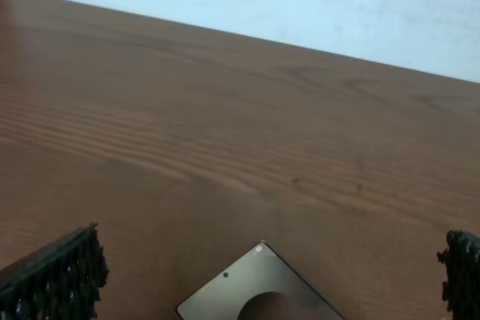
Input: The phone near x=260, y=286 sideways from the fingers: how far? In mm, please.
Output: Roughly 15 millimetres to the left for the phone near x=260, y=286.
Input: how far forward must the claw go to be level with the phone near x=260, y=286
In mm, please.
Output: 92 millimetres along the approach axis.
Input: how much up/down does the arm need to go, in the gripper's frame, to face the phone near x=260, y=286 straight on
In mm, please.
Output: 128 millimetres down.
